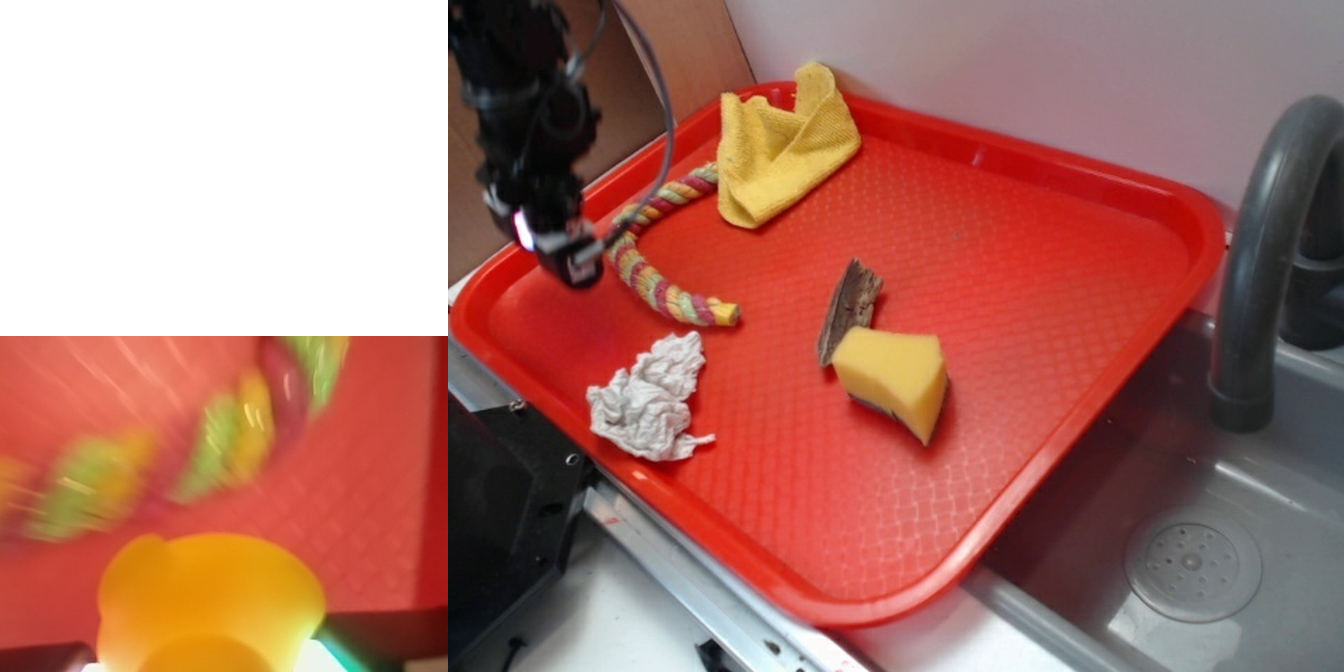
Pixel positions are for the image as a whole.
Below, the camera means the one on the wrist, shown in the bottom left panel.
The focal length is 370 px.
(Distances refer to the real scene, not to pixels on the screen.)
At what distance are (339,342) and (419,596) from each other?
80mm

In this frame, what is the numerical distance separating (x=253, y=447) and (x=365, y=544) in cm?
4.9

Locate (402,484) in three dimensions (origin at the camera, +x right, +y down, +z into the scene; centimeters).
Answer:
(5.3, -0.6, 10.9)

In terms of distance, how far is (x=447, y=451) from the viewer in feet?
0.346

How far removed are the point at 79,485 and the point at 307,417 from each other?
0.056 m

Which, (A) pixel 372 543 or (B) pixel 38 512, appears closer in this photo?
(B) pixel 38 512

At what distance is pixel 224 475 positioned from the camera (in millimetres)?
87

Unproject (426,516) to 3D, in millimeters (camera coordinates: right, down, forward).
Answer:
(61, 4, 111)

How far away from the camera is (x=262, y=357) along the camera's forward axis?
0.093 metres

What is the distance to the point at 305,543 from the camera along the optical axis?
0.106m

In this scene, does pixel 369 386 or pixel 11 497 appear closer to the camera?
pixel 11 497

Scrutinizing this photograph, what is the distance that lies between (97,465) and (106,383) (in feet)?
0.069

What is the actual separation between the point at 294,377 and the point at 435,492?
0.057 metres

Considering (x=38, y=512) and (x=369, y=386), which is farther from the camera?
(x=369, y=386)

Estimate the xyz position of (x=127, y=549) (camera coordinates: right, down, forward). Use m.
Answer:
(-0.025, 0.011, 0.092)

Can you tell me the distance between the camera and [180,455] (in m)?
0.084

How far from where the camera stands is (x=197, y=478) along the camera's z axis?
0.281 ft

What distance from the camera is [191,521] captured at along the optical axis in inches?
3.82

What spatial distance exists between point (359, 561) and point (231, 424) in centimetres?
5.8

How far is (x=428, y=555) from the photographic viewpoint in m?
0.112

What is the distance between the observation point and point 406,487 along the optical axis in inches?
4.31
